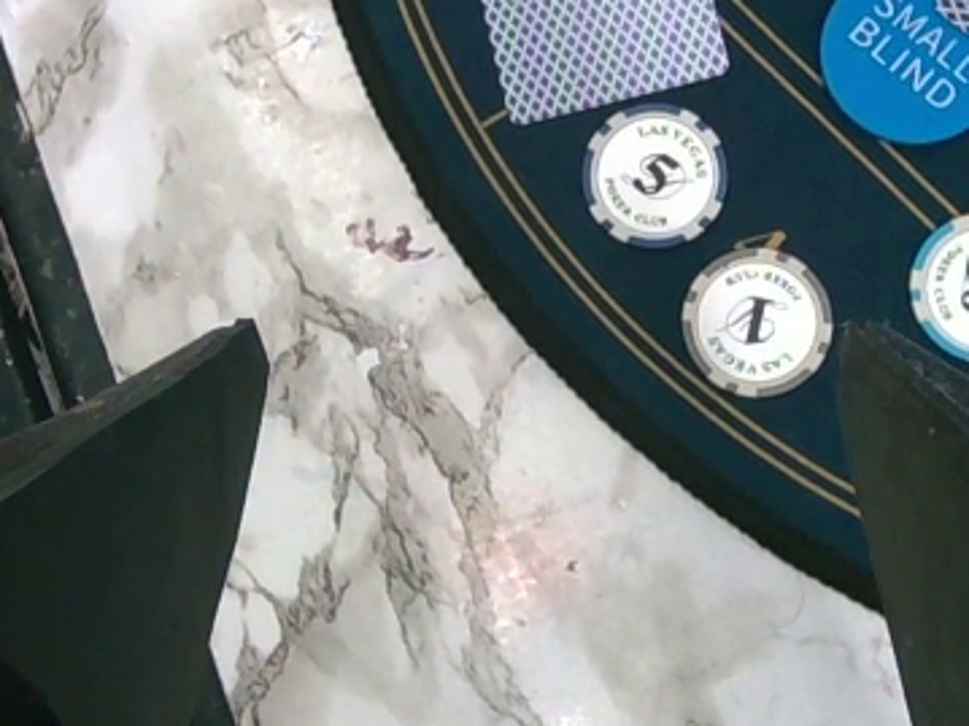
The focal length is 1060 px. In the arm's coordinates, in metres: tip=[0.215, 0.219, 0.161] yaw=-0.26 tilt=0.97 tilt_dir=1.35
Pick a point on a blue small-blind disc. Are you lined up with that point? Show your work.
Blue small-blind disc: pixel (916, 55)
Spot straight below the gripper: (607, 337)
Offset right in the picture ≈ 0.085 m
Offset up in the picture ≈ 0.073 m
Picture right, in the arm's axes = (cos(yaw), sin(yaw)) = (cos(-0.26), sin(-0.26)) = (0.966, -0.257)
Picture up, in the arm's axes = (-sin(yaw), cos(yaw)) = (0.257, 0.966)
Move = offset right × picture right + offset up × picture up = 0.085 × (0.966, -0.257) + 0.073 × (0.257, 0.966) = (0.101, 0.049) m
New position = tip + move = (0.215, 0.219) + (0.101, 0.049) = (0.316, 0.268) m
Distance to move = √(0.101² + 0.049²) = 0.112 m
Lined up (within 0.02 m)? 0.112 ≥ 0.02, so no
